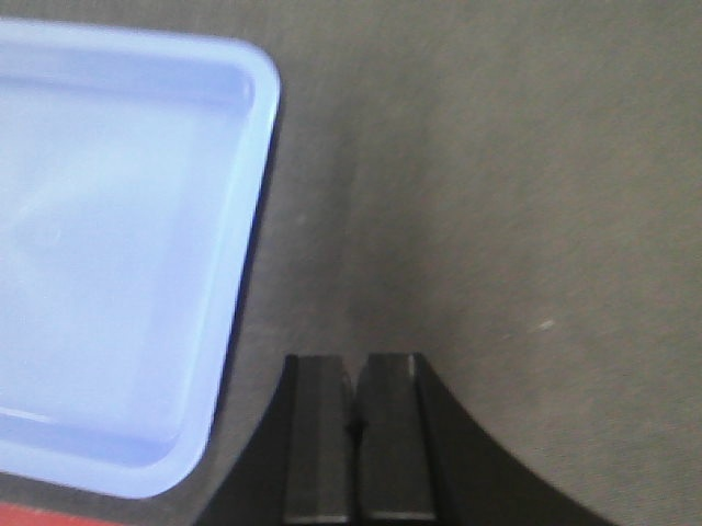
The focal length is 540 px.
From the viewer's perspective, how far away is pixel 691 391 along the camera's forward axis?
0.296 meters

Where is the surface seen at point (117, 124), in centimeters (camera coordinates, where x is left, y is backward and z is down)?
(15.2, -35.3, -7.9)

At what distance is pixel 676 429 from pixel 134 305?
315 millimetres

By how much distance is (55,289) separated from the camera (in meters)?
0.329

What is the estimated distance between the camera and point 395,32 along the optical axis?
0.362m

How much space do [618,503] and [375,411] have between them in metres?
0.258

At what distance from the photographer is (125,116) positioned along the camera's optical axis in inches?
13.91

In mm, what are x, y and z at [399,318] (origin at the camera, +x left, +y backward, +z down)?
(-29, -315, 44)

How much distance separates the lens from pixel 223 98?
0.348 m

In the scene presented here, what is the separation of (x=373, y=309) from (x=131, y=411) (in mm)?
151

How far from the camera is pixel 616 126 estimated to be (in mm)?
336

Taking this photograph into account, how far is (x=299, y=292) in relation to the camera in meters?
0.323

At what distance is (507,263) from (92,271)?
0.825ft

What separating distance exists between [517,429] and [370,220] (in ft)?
0.477

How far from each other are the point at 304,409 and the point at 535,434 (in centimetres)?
24.4

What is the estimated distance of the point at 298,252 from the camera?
330 mm

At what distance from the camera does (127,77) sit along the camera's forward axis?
13.74 inches

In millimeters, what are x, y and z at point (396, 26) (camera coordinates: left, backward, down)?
(-31, -362, -147)
